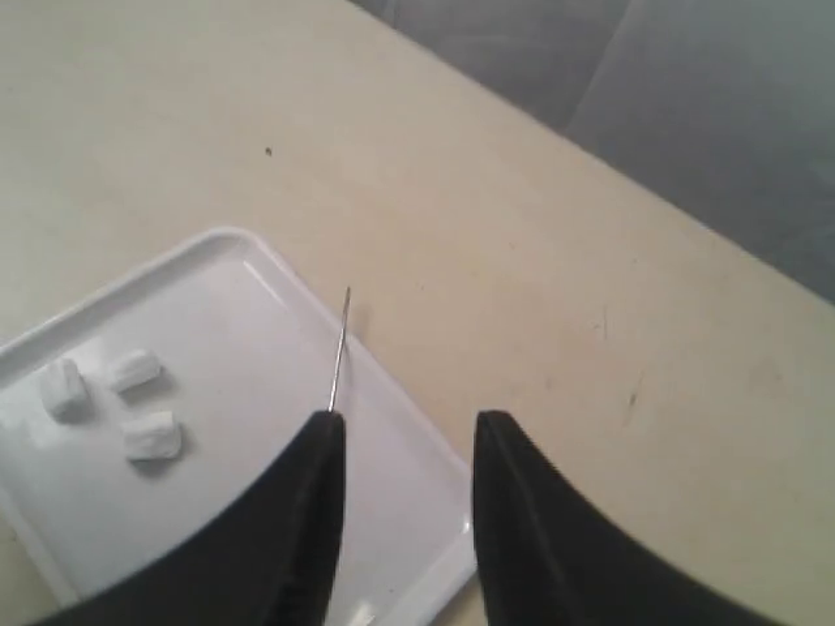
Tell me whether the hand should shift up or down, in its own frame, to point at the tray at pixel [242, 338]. In the end effector's frame, the vertical direction toward the tray at pixel [242, 338] is down.
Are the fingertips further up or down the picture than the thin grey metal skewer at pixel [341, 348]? In the picture, the fingertips appear further down.
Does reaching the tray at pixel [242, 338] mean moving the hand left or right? The tray at pixel [242, 338]? left.
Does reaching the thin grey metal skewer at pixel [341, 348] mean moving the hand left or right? The thin grey metal skewer at pixel [341, 348]? left.
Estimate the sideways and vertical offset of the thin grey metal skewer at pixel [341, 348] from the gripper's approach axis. Go 4.3 cm to the left and 10.6 cm down.
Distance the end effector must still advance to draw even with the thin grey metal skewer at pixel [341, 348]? Estimated 26.5 cm.
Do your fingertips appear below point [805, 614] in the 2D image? No.
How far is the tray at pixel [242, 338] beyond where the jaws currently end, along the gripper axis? About 26.1 cm along the axis.
